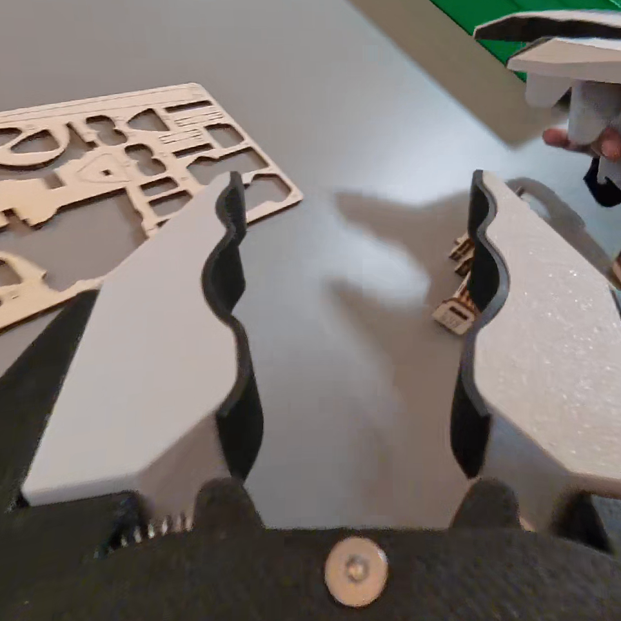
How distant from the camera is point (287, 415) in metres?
0.20

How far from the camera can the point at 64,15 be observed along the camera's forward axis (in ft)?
0.86

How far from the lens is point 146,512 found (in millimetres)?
70

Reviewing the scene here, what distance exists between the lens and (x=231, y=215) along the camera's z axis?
110 mm

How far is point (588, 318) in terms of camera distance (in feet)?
0.27

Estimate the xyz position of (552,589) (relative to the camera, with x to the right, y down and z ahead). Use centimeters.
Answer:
(2.3, 2.6, 5.2)

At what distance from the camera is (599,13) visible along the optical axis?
279 millimetres

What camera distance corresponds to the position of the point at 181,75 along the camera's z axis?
0.892 ft

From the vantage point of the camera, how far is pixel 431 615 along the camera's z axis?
0.172ft

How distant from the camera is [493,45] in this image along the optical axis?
46.1cm
